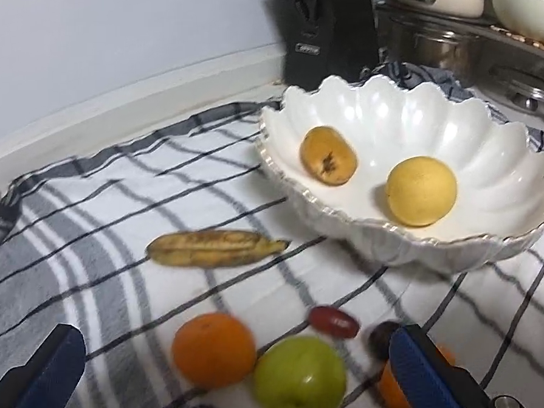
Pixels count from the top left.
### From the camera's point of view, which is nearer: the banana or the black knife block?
the banana

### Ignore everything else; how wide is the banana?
approx. 2.7cm

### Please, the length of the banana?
approx. 10.3cm

